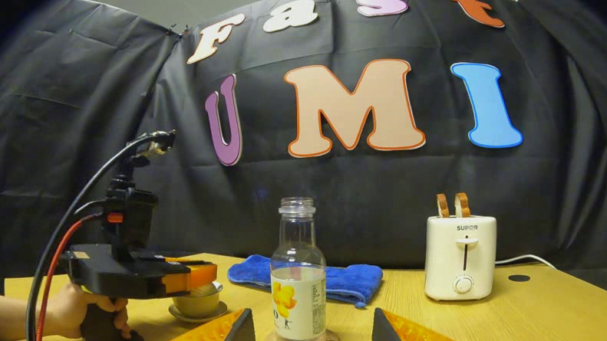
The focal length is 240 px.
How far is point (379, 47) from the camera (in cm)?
58.1
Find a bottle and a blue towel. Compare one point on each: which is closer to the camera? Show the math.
Bottle: pixel (297, 257), depth ~ 25.3 cm
Blue towel: pixel (351, 283), depth ~ 44.7 cm
Depths: 25.3 < 44.7
Closer to the camera: bottle
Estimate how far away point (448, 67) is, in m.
0.523
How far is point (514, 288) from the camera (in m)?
0.369
